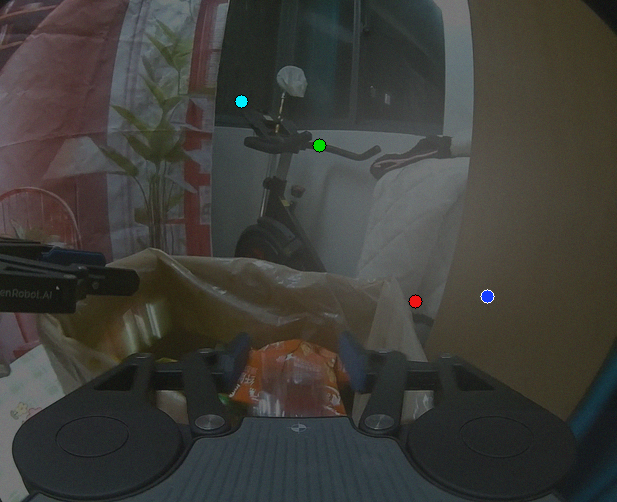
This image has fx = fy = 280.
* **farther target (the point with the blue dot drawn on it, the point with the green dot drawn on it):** the point with the green dot drawn on it
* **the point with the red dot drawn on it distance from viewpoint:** 0.63 meters
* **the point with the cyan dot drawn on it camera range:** 1.46 meters
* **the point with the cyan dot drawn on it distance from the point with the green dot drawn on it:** 0.67 meters
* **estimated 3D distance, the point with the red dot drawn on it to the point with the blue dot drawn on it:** 0.27 meters
